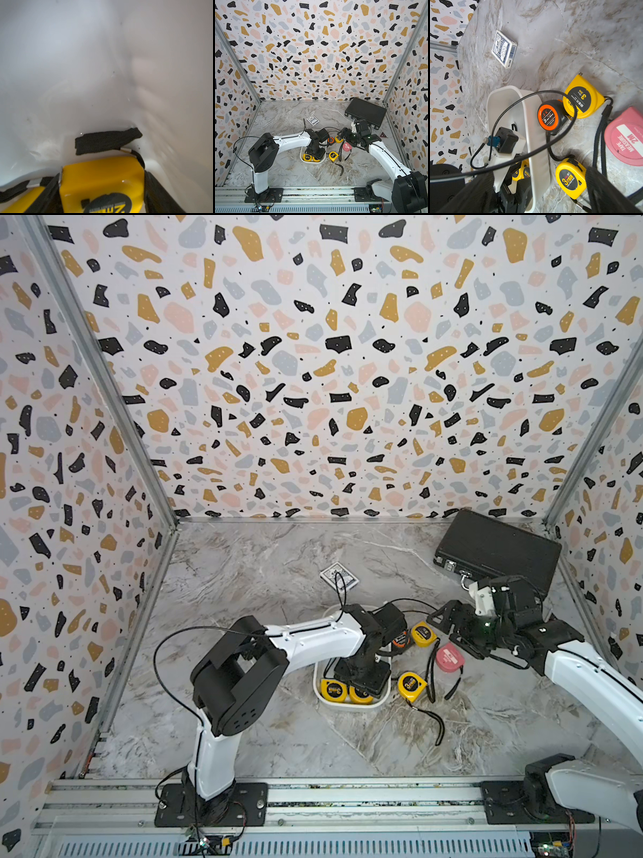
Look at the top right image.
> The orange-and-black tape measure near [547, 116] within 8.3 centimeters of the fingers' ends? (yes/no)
no
